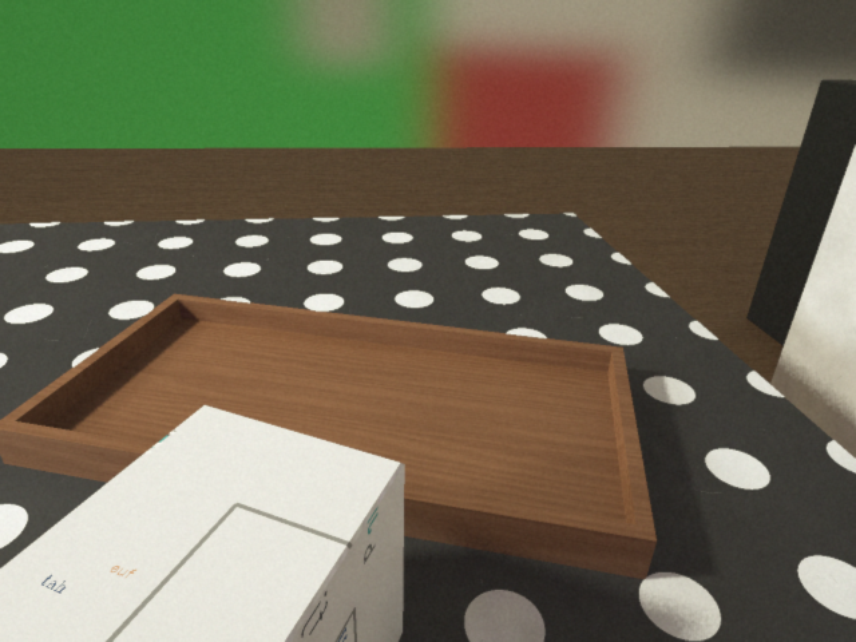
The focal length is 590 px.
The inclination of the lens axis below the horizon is 28°.
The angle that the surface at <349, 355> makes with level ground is 0°.
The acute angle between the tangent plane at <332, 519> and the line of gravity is 90°.
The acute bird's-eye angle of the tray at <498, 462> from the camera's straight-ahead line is 79°.
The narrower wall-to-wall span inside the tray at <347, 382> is 117 mm.
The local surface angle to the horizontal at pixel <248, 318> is 89°.
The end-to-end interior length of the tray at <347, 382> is 243 mm.
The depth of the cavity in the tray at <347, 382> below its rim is 13 mm.
